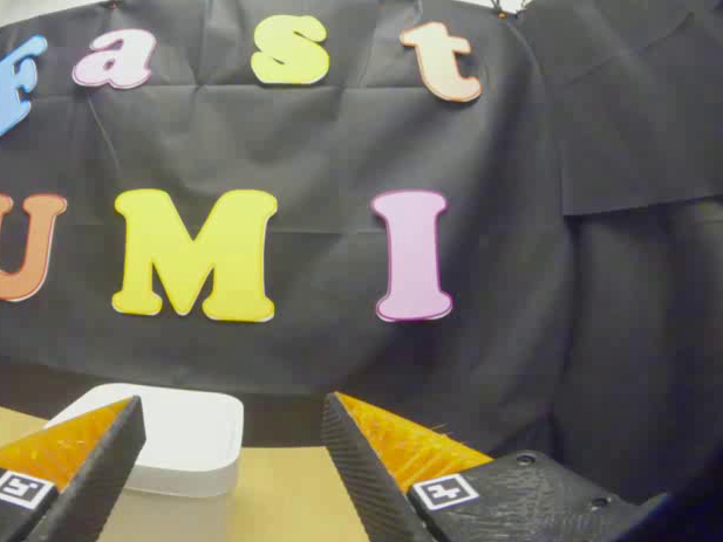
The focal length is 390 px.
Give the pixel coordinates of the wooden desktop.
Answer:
(294, 530)

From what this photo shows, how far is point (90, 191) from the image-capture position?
637 millimetres

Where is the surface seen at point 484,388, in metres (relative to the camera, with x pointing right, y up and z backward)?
(0.308, -0.307, -0.813)

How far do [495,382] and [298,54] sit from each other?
0.998 m

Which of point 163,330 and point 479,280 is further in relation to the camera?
point 479,280

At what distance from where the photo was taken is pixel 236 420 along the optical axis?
39.2 centimetres

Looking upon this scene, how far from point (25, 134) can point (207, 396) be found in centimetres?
86.9

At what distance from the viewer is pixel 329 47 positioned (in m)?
0.785

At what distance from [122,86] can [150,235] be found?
0.453 meters

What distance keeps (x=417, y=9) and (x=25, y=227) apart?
4.051ft

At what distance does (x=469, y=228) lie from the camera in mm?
786

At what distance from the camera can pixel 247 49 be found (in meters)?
0.746

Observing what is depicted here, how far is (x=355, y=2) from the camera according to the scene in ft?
2.645

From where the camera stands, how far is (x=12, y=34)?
548 mm

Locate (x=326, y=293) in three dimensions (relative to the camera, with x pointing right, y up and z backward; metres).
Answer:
(-0.069, -0.050, -0.745)

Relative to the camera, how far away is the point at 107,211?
2.124 ft

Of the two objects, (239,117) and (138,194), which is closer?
(138,194)
